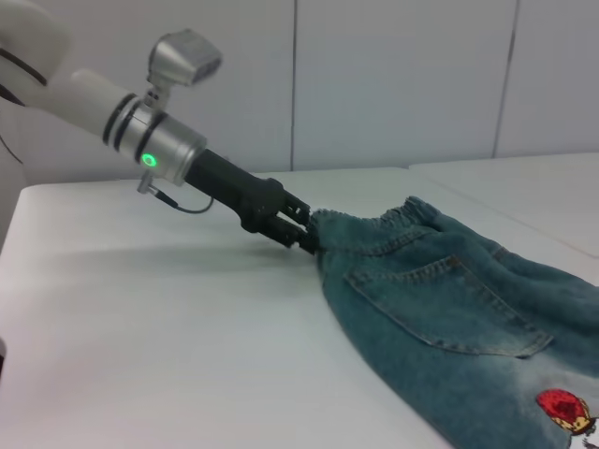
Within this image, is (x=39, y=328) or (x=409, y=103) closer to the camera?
(x=39, y=328)

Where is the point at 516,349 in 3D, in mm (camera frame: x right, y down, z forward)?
(157, 92, 425)

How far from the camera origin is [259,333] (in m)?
0.444

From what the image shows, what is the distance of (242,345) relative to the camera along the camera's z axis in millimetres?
425

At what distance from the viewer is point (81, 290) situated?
50.5 cm

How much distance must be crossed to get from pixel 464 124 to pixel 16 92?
0.753 m

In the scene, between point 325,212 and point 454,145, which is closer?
point 325,212

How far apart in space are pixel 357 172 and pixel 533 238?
35.0cm

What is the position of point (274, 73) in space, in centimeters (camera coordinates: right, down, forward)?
(-4.7, -23.5, 87.6)

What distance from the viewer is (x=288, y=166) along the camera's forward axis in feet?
3.093

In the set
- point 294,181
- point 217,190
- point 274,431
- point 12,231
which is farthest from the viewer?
point 294,181

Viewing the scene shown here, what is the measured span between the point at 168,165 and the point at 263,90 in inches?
15.52

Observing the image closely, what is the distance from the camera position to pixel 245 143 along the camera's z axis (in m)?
0.905

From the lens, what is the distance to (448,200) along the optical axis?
0.812 metres

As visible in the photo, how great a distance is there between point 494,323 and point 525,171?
0.603 metres

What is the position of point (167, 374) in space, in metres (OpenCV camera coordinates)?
(-0.094, 0.101, 0.388)

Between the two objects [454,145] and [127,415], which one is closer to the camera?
[127,415]

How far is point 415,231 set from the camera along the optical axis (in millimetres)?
575

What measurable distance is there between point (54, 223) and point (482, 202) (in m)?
0.562

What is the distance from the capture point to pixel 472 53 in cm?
96.5

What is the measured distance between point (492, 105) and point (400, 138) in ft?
0.601

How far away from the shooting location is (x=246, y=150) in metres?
0.909

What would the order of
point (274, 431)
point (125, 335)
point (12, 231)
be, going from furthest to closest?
point (12, 231) → point (125, 335) → point (274, 431)
